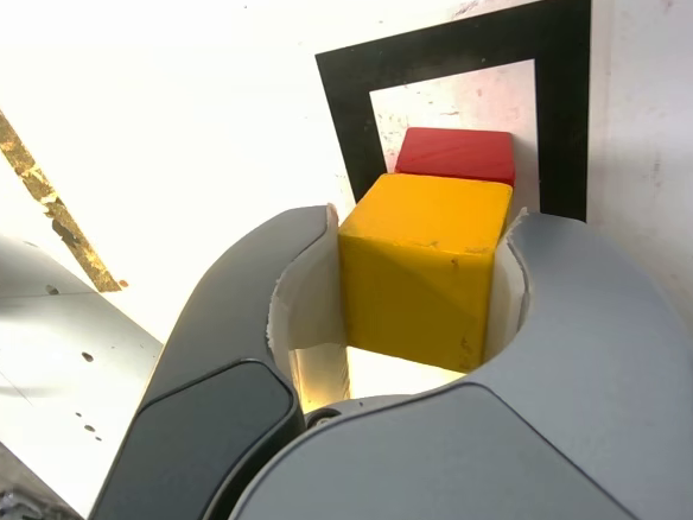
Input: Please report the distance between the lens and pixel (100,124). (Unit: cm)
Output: Approximately 22.2cm
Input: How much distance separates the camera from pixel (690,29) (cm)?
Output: Approximately 14.8cm
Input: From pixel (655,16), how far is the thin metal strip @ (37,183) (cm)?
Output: Approximately 29.5cm
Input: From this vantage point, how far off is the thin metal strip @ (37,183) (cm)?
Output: Approximately 25.5cm
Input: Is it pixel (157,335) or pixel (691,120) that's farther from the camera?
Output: Pixel (157,335)
